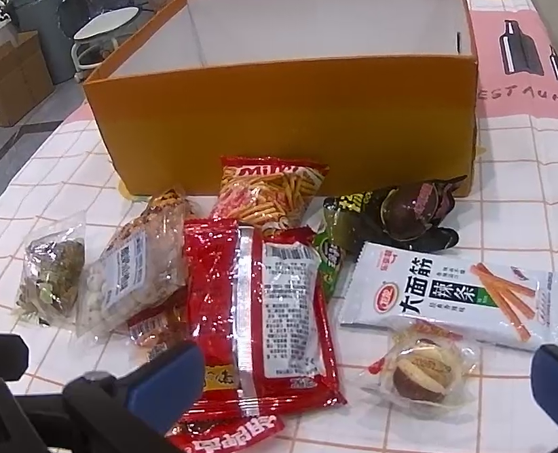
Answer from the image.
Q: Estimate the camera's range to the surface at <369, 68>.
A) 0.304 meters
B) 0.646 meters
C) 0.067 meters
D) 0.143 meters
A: A
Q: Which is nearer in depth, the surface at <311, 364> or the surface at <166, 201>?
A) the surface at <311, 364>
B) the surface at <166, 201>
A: A
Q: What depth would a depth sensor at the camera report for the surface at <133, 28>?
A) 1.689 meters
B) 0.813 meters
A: A
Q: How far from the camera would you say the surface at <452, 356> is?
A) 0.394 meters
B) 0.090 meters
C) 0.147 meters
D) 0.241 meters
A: D
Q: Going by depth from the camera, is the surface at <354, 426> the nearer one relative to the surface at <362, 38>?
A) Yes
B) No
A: A
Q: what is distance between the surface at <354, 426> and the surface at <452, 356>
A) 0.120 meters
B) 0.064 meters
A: B
